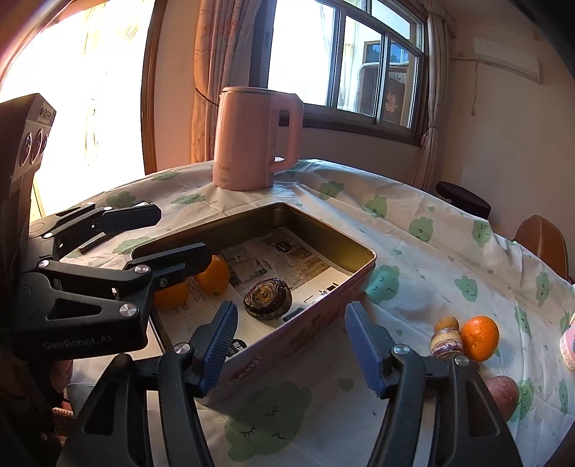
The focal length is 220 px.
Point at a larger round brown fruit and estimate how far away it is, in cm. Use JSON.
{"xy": [268, 299], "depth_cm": 17.4}
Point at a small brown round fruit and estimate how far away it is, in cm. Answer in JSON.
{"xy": [448, 322], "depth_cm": 15.9}
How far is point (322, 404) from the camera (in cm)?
12.4
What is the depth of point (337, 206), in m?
0.380
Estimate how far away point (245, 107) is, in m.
0.342
